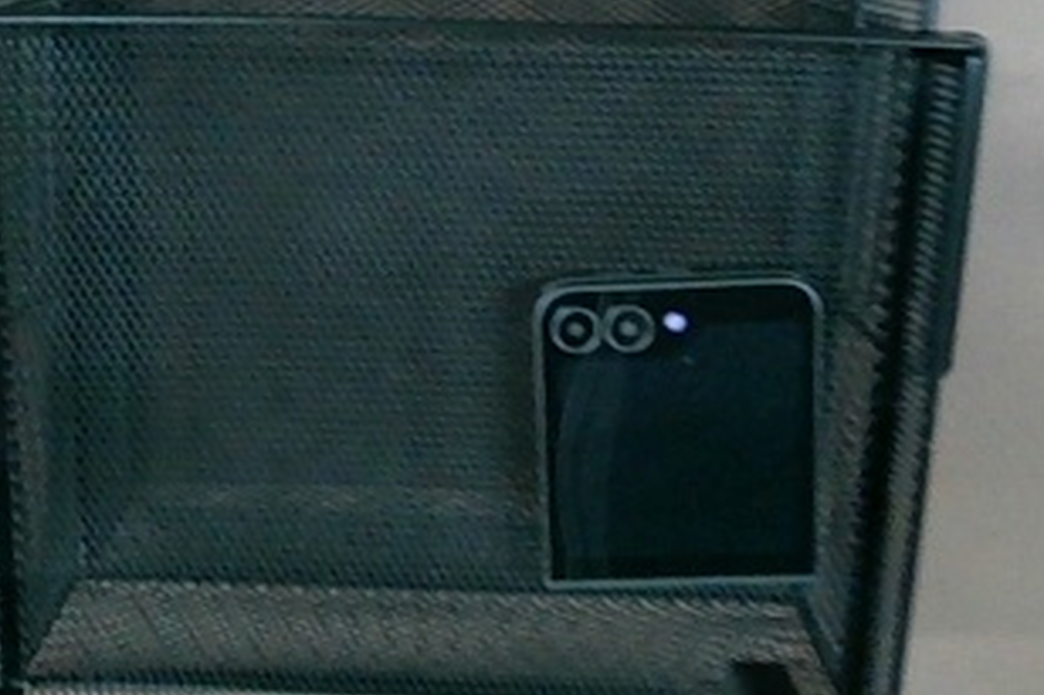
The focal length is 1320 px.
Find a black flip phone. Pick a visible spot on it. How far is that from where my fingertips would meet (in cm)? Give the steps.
Where the fingertips would meet: pixel (349, 693), depth ≈ 16.4 cm
Black flip phone: pixel (679, 381), depth ≈ 33.2 cm
Ahead = object depth − fingertip depth = 33.2 − 16.4 = 16.8 cm
Right of the fingertips ≈ 7.3 cm
Down from the fingertips ≈ -1.8 cm
Distance = √(ahead² + right² + down²) = √(16.8² + 7.3² + (-1.8)²) = 18.4 cm
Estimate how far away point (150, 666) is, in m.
0.378
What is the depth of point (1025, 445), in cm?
48.4
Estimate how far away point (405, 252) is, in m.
0.467
